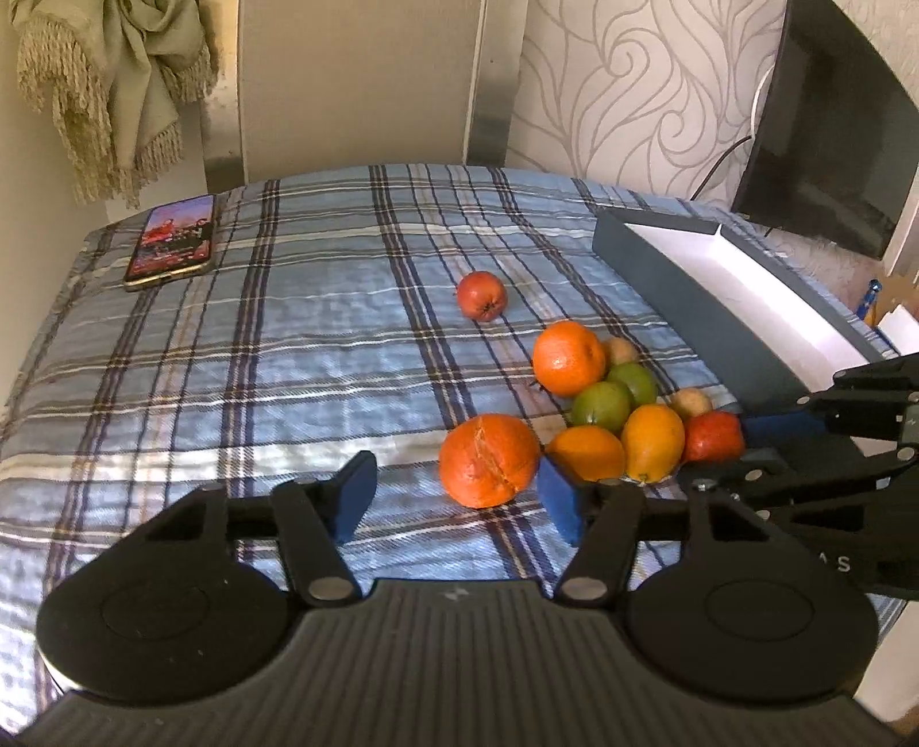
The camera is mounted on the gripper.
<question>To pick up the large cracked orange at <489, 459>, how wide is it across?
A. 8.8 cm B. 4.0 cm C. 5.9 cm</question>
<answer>B.</answer>
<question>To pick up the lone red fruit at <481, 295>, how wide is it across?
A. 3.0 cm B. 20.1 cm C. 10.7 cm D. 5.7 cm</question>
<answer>A.</answer>
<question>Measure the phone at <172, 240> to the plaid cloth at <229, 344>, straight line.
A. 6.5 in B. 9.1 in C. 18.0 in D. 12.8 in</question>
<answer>A.</answer>
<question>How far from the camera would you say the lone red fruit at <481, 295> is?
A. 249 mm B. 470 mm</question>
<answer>A.</answer>
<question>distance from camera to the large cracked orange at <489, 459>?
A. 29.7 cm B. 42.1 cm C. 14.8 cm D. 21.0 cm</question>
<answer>C.</answer>
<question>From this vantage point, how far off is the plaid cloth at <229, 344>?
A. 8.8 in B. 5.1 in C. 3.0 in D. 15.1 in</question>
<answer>A.</answer>
